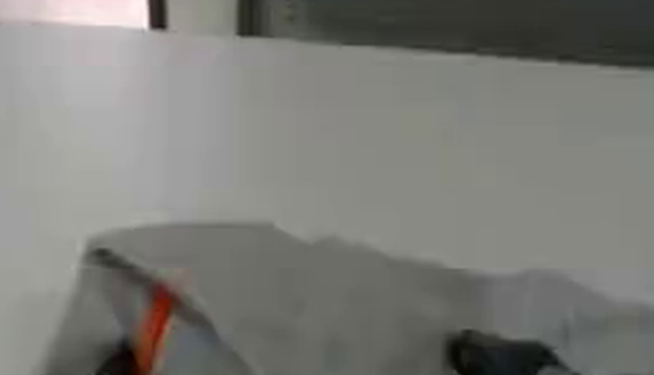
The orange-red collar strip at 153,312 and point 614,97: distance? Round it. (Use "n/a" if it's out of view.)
28 cm
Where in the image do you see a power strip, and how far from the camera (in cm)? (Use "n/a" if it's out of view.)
n/a
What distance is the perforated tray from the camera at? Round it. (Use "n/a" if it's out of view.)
n/a
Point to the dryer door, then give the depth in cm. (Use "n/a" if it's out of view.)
n/a
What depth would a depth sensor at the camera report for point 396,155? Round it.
36 cm
